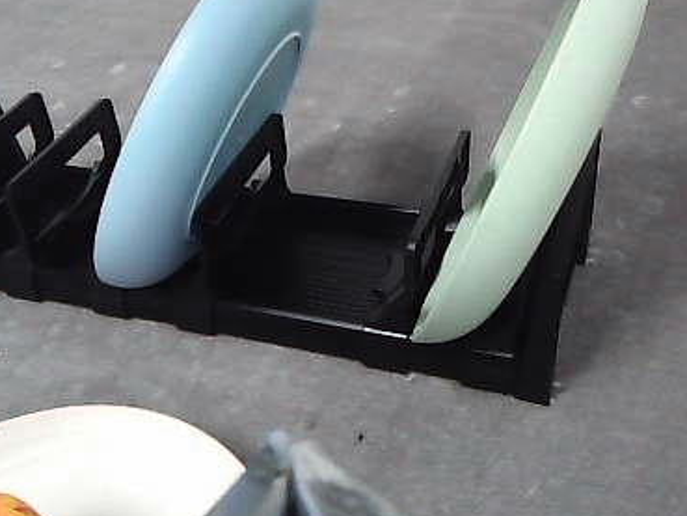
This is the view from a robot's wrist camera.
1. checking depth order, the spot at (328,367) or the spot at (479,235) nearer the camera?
the spot at (479,235)
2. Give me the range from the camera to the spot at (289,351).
438 millimeters
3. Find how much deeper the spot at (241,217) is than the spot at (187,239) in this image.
80 millimeters
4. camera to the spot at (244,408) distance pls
410 millimeters
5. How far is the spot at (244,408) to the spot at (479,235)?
163 millimeters
